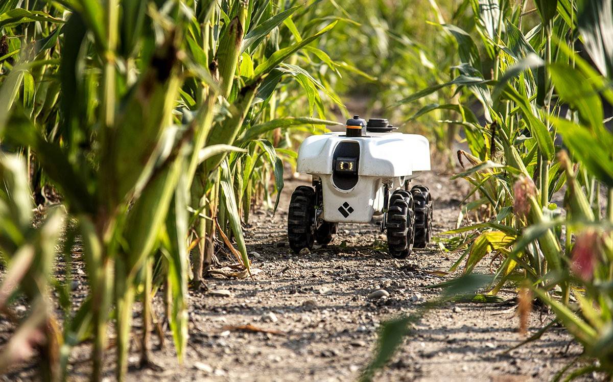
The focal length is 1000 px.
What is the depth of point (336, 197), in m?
2.705
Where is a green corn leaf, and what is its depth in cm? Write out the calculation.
Position in the image: (179, 265)
Edge pixels: (179, 361), (181, 175)
Apparent size = √((181 − 179)² + (361 − 175)²) = 186 px
Real size ≈ 34.8 cm
Distance = focal length × real size / apparent size = 1000 × 34.8 / 186 = 187.1 cm
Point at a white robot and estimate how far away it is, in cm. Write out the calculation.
Position in the image: (362, 186)
Edge pixels: (292, 195), (428, 169)
Apparent size = √((428 − 292)² + (195 − 169)²) = 138 px
Real size ≈ 37.5 cm
Distance = focal length × real size / apparent size = 1000 × 37.5 / 138 = 271.7 cm
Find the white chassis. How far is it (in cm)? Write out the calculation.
Position in the image: (371, 171)
Edge pixels: (313, 180), (429, 153)
Apparent size = √((429 − 313)² + (180 − 153)²) = 119 px
Real size ≈ 31.8 cm
Distance = focal length × real size / apparent size = 1000 × 31.8 / 119 = 267.2 cm
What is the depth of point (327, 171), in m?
2.662
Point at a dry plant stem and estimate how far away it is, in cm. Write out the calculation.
Position in the image: (146, 314)
Edge pixels: (144, 365), (150, 256)
Apparent size = √((150 − 144)² + (365 − 256)²) = 109 px
Real size ≈ 21.2 cm
Distance = focal length × real size / apparent size = 1000 × 21.2 / 109 = 194.5 cm
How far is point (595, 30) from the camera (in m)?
1.897
